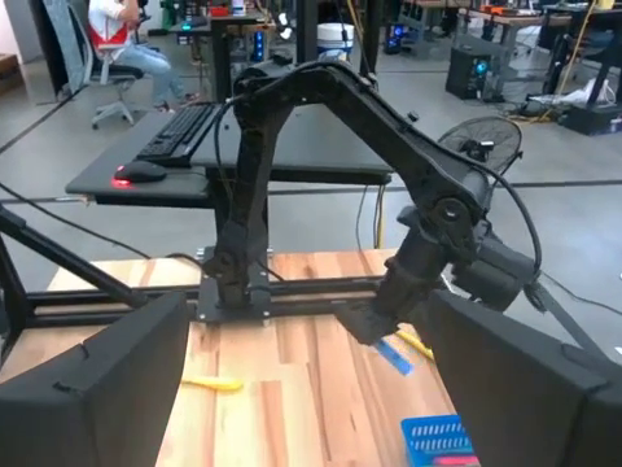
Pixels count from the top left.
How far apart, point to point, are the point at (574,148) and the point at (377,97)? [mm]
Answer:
4040
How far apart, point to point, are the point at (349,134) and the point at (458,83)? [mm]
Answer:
4648
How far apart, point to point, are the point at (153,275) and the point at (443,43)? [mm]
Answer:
6807
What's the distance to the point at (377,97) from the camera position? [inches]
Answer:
18.2
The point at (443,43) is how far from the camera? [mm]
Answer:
6498
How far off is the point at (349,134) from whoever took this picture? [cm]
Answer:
107.6
